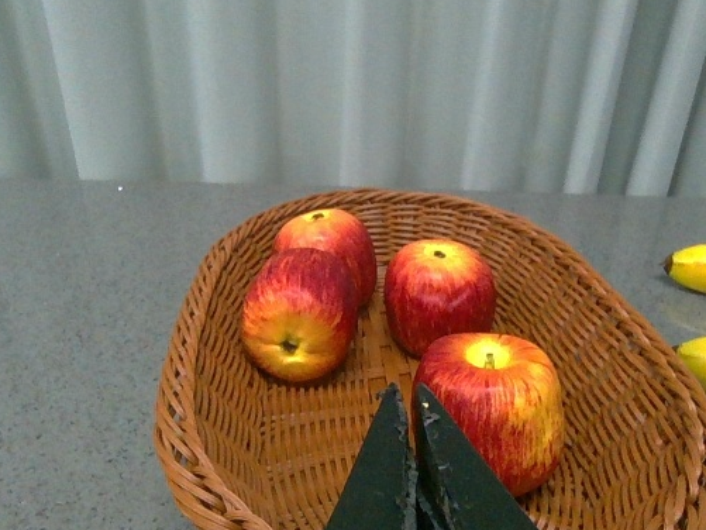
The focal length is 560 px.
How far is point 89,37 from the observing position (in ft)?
1.965

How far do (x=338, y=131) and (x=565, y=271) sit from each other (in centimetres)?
36.6

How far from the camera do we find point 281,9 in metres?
0.612

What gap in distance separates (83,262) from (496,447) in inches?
15.47

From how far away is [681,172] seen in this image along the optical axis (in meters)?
0.673

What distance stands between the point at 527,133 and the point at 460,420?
0.509 m

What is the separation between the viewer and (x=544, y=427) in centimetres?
23.0

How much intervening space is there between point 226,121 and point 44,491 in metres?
0.464

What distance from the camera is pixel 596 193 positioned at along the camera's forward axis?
660 millimetres

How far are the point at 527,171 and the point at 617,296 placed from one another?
0.396m

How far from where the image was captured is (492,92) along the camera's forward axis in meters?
0.617

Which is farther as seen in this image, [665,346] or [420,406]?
[665,346]

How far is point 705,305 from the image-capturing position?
442 mm

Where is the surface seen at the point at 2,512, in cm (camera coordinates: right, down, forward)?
(-16.4, 11.6, 25.6)

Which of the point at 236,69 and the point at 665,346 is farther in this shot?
the point at 236,69

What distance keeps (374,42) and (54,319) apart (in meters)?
0.415

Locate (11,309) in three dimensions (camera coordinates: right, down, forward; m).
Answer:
(-0.254, 0.033, 0.412)

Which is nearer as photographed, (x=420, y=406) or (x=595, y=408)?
(x=420, y=406)

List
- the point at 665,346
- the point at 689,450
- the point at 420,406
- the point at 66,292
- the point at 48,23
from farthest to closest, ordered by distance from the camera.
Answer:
the point at 48,23 > the point at 66,292 > the point at 665,346 > the point at 689,450 > the point at 420,406

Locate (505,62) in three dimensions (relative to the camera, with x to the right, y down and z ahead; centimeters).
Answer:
(16.3, -21.7, 60.7)

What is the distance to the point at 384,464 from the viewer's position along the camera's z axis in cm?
7.6

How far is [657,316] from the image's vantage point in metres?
0.425

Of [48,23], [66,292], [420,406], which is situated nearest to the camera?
[420,406]
